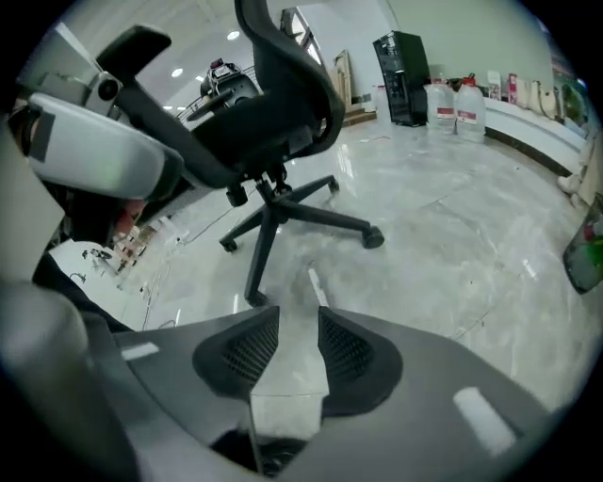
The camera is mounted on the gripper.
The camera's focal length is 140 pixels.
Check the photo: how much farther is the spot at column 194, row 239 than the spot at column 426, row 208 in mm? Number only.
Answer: 649
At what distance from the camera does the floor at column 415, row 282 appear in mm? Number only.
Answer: 308
